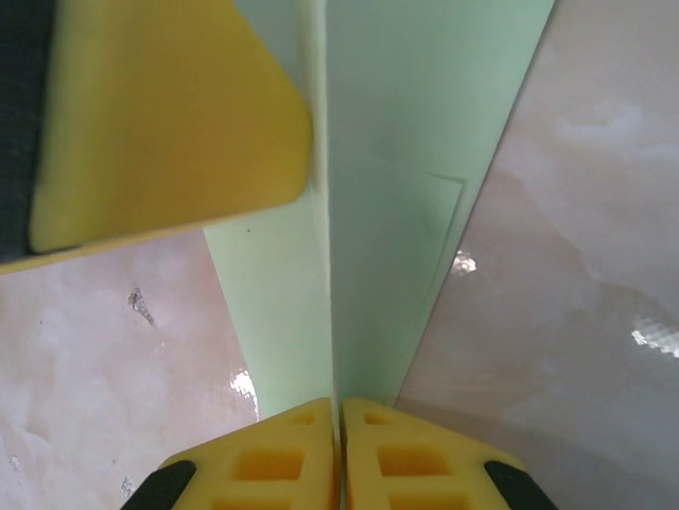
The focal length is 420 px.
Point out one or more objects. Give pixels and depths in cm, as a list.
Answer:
- paper (382, 213): 9.2 cm

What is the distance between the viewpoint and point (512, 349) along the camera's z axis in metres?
0.081

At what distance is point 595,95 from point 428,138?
0.032m

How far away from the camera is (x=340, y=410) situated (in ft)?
0.283

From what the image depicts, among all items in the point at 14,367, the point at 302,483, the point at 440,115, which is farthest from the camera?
the point at 14,367

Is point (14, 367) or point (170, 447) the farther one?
point (14, 367)

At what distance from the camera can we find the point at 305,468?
62 mm

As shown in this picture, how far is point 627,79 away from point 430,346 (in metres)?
0.062

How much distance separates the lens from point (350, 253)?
0.095 metres

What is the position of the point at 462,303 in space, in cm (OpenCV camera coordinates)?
(2.5, 0.9, 8.5)

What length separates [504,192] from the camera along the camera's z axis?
8.3 centimetres

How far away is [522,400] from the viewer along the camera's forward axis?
0.262 feet

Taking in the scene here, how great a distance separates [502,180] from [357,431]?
0.056 m

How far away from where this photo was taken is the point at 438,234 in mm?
88

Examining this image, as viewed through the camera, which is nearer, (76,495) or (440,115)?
(440,115)

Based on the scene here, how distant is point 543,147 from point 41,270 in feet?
0.509

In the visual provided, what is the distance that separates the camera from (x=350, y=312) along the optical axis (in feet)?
0.312

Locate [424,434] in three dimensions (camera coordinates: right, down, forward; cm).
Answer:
(1.5, 3.0, 7.2)
